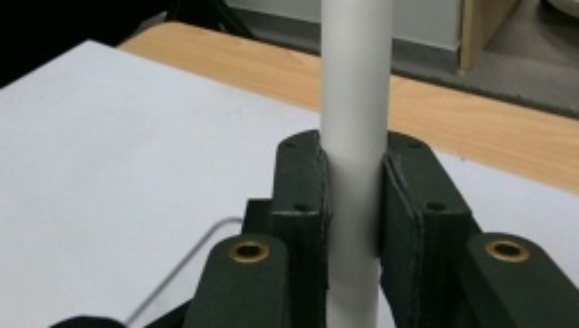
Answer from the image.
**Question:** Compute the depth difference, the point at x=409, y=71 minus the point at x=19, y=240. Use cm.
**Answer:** Around 122.7 centimeters, I think.

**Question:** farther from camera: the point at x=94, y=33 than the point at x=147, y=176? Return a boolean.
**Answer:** true

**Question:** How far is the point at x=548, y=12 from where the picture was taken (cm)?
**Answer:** Depth: 164.6 centimeters.

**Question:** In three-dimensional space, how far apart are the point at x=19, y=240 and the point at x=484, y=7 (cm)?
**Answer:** It comes to 140.5 centimeters.

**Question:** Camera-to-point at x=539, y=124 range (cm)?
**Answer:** Approximately 35.4 centimeters.

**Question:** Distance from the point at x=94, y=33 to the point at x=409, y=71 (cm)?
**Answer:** Roughly 91.8 centimeters.

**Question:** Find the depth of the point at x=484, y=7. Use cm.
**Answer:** The camera is 140.2 centimeters from the point at x=484, y=7.

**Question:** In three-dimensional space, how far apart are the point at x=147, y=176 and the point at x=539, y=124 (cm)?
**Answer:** It comes to 28.2 centimeters.

